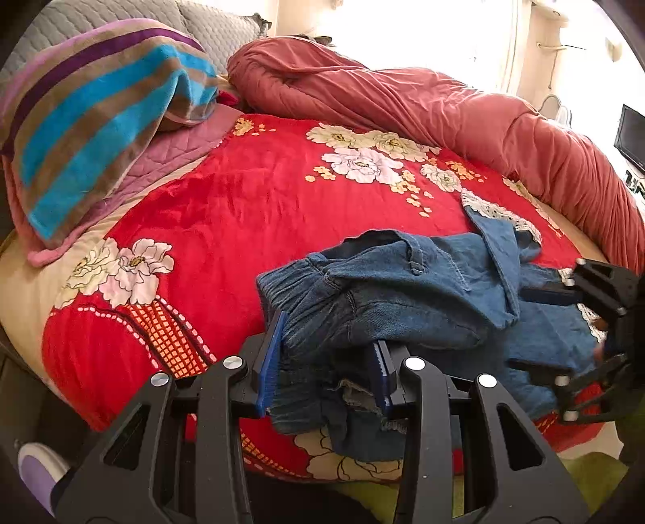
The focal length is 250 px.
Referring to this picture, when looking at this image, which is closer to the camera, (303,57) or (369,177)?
(369,177)

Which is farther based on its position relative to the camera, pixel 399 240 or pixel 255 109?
pixel 255 109

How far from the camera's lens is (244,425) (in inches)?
5.28

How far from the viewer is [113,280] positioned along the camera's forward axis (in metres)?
0.189

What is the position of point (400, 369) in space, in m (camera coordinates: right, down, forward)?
(0.027, 0.038, 0.076)

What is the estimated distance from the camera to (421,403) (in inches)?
2.30

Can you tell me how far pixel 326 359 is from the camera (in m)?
0.117

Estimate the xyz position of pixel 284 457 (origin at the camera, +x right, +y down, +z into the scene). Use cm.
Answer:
(-2.6, 13.5, 12.6)

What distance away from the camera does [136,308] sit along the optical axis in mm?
171

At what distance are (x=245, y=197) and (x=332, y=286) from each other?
24.3 cm

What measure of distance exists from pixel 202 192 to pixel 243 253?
14.3 cm

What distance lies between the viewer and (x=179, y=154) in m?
0.420

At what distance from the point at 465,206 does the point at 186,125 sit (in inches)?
22.93

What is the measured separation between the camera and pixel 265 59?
1.823 ft

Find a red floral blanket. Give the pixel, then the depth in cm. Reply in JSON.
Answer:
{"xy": [242, 210], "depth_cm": 29.9}

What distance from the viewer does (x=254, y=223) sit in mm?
283

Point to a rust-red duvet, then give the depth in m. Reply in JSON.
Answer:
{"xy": [444, 101], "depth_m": 0.580}

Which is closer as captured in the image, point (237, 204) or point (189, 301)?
point (189, 301)

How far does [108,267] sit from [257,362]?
0.247 m
